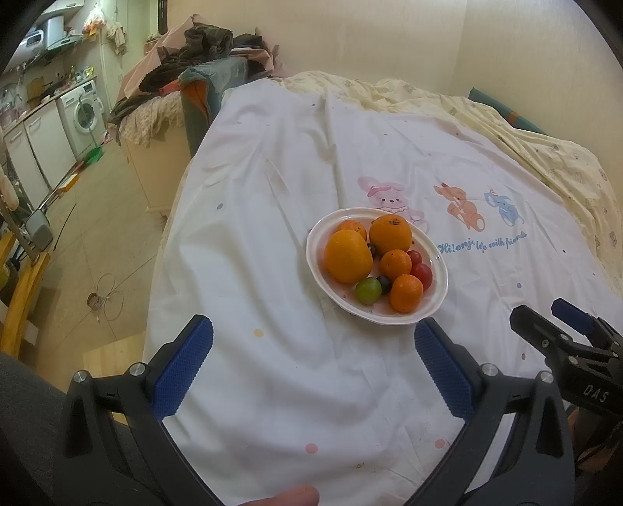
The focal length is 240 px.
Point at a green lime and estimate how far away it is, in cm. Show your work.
Pixel: (368, 289)
Edge pixels: (368, 277), (368, 304)
Apparent size = 304 - 277 = 27 px
Real size: about 3.1 cm
Depth = focal length * real size / apparent size = 240 * 3.1 / 27 = 27.6 cm
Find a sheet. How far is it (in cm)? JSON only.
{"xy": [303, 390], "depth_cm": 19.4}
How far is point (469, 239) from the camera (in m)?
0.349
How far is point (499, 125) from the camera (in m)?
0.773
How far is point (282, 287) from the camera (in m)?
0.264
